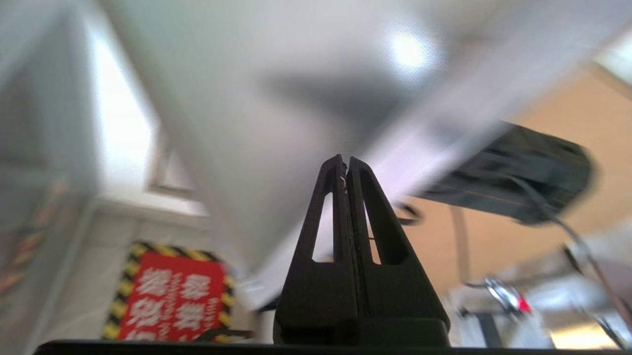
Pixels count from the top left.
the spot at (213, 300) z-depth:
5 feet.
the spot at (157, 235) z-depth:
4 feet.
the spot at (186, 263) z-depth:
4 feet.
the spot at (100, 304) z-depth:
5 feet.
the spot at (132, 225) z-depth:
5 feet.
